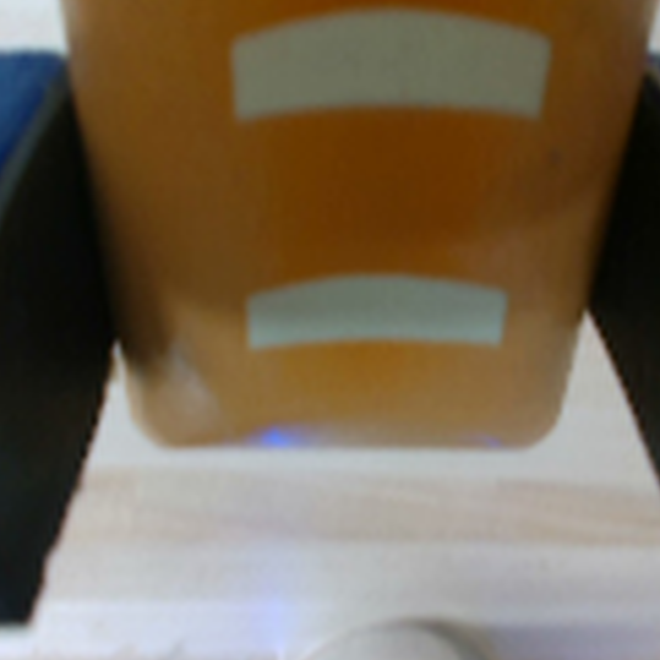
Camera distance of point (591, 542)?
About 338 millimetres
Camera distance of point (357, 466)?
About 307 millimetres
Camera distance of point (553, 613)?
About 361 millimetres
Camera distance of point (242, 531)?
About 321 millimetres
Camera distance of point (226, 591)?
About 340 millimetres
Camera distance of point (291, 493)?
About 312 millimetres
